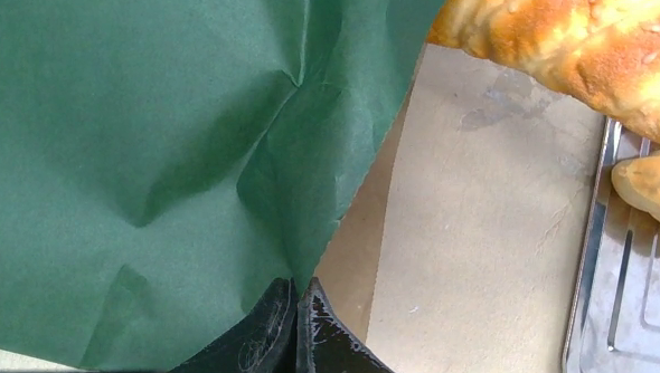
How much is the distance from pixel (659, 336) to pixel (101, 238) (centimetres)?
38.8
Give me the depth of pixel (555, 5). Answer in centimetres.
18.8
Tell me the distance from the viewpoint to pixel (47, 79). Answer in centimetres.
26.2
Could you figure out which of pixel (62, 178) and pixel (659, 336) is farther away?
pixel (659, 336)
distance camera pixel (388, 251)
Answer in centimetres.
31.2
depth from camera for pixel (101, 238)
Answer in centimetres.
26.3
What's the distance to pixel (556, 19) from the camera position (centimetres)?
18.8
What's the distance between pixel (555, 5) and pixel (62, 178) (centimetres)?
25.4
